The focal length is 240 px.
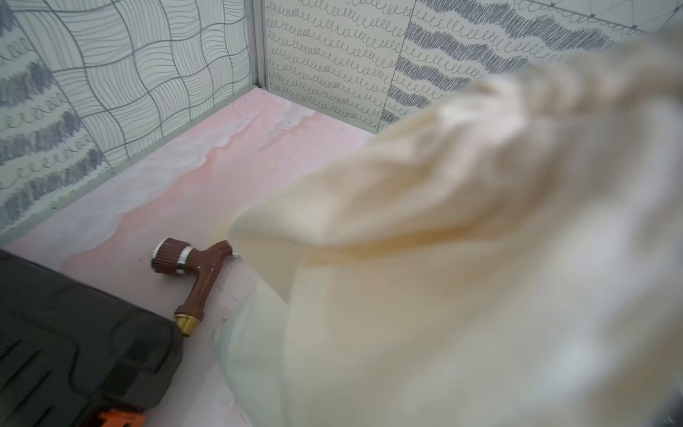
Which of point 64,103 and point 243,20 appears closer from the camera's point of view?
point 64,103

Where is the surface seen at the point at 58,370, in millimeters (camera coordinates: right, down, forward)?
(-185, 102, 159)

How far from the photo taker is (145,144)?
427 mm

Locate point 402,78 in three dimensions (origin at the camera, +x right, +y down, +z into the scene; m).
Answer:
(0.143, -0.268, 0.528)

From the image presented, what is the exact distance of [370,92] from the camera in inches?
22.60

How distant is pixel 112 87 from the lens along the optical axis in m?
0.349

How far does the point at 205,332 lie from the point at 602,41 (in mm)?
689

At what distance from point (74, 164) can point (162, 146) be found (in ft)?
0.400

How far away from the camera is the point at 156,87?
1.336 feet

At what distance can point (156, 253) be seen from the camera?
26.1 centimetres

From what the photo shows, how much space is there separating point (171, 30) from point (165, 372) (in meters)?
0.472

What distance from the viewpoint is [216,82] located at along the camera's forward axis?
0.527 metres

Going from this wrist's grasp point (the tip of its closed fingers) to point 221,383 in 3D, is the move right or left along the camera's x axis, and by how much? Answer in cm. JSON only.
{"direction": "left", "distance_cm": 11.2}

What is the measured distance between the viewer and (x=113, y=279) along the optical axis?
0.892 ft

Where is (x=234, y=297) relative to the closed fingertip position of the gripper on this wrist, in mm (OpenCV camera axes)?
(-120, 48, 186)

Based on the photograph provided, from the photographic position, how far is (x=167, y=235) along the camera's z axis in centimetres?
31.6

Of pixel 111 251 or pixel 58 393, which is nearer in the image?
pixel 58 393

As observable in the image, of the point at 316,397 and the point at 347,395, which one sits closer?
the point at 316,397

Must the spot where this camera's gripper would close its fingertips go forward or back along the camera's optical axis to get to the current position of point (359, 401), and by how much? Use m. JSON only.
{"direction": "back", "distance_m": 0.033}

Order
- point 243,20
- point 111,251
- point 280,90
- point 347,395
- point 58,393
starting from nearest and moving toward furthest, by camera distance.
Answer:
point 347,395, point 58,393, point 111,251, point 243,20, point 280,90

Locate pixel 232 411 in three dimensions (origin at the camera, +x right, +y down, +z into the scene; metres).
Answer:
(-0.097, 0.175, 0.220)

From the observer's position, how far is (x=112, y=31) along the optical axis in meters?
0.325

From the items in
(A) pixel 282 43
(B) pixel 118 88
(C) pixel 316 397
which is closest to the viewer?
(C) pixel 316 397

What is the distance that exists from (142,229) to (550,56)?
0.692 metres

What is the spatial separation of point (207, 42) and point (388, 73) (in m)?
0.377

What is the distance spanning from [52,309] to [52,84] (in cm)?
27.3

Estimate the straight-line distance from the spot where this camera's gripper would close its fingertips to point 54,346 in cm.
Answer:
21.3
